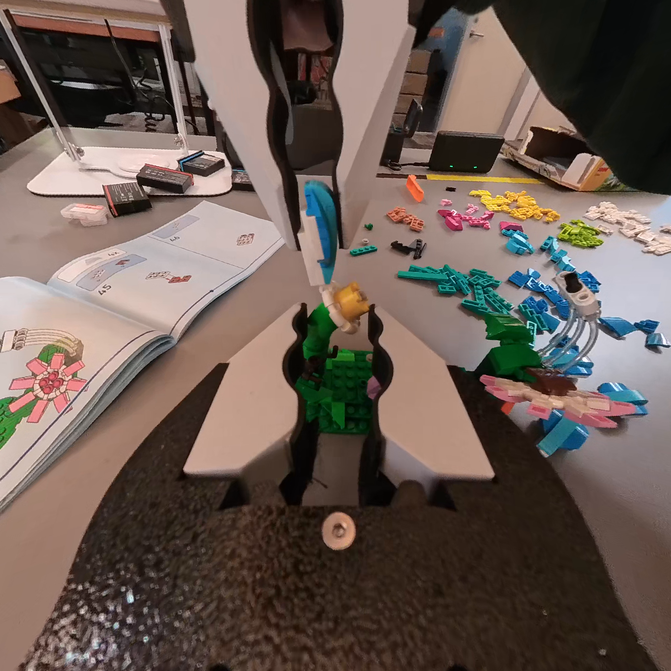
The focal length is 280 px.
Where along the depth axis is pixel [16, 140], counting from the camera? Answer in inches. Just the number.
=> 70.0
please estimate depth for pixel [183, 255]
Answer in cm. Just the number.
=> 27.0
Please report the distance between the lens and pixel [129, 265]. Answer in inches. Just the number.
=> 9.6
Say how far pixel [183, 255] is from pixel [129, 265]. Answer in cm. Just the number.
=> 4.5
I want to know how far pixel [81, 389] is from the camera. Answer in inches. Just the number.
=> 6.2
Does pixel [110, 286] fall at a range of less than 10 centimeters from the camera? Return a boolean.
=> False
